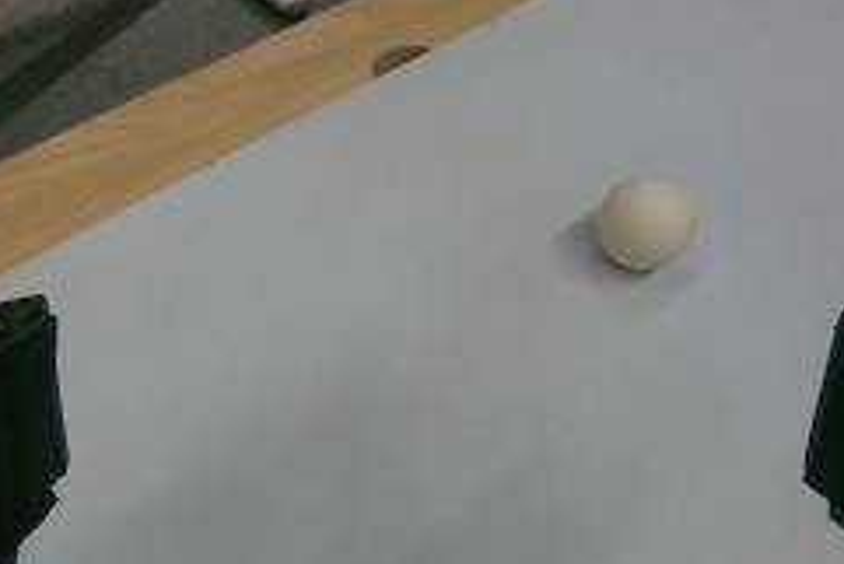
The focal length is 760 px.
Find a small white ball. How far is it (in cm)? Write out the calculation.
Pixel: (646, 215)
Opposite edges: (610, 256), (679, 187)
Apparent size = sqrt((679 - 610)^2 + (256 - 187)^2) = 98 px
Real size ≈ 4.0 cm
Distance from the camera = focal length * real size / apparent size = 760 * 4.0 / 98 = 31.0 cm
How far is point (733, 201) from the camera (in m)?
0.365
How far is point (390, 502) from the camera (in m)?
0.271
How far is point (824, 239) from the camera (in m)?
0.349
